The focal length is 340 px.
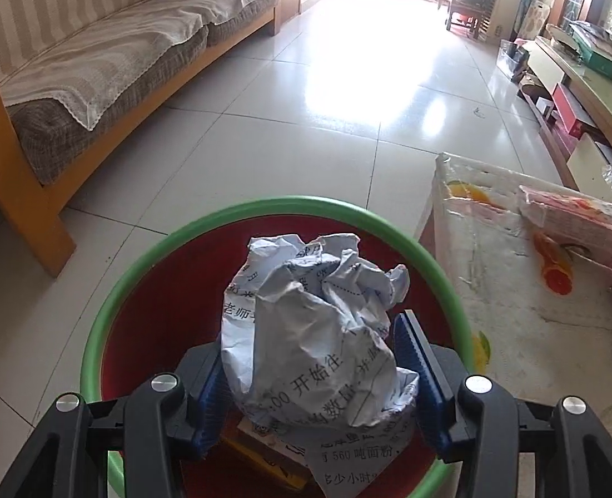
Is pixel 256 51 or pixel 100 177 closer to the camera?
pixel 100 177

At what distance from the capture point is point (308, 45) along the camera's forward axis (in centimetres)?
172.3

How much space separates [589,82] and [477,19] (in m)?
1.927

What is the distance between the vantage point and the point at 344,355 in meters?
0.079

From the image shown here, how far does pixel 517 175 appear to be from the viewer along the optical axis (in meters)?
0.348

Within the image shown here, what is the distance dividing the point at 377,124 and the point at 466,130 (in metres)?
0.401

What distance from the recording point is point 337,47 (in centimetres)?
173.1

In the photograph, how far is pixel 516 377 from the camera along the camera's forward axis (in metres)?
0.202

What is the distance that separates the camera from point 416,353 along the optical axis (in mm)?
89

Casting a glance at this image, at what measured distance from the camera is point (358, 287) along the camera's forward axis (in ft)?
0.302

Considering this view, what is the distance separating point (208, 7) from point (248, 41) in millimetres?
726

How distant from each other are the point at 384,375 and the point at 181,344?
0.792 ft

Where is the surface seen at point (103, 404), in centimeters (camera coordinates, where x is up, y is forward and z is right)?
(-4.1, 7.2, -5.4)

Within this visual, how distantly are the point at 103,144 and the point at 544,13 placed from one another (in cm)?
288.3

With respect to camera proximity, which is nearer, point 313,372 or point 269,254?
point 313,372

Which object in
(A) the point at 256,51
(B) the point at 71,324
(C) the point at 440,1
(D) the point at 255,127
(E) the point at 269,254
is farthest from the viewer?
(C) the point at 440,1

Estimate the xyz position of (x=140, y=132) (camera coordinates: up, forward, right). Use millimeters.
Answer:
(422, 1106, -615)

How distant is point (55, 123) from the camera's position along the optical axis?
21.89 inches

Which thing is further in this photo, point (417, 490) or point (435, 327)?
point (435, 327)

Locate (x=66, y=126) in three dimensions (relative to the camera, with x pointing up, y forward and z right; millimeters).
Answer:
(262, 587, -538)

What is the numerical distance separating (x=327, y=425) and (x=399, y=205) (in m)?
0.912

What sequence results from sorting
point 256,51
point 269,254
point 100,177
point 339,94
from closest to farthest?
point 269,254
point 100,177
point 339,94
point 256,51

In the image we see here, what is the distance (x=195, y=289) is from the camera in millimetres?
267
